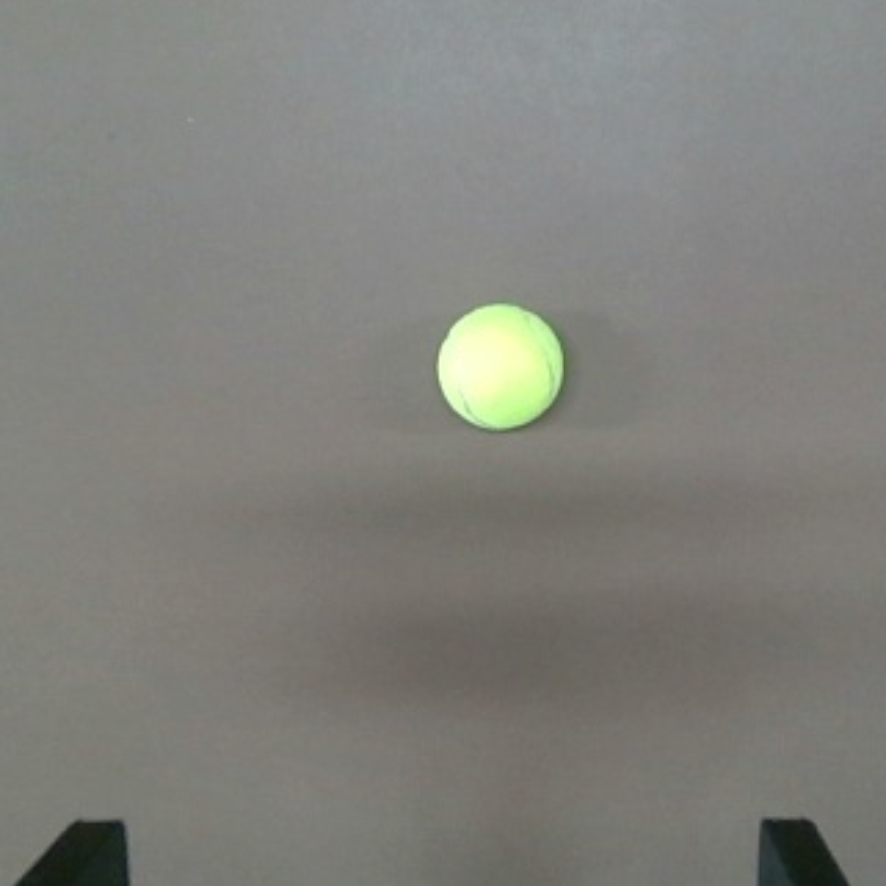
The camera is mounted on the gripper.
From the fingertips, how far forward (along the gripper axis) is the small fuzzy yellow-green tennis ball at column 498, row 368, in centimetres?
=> 39.7
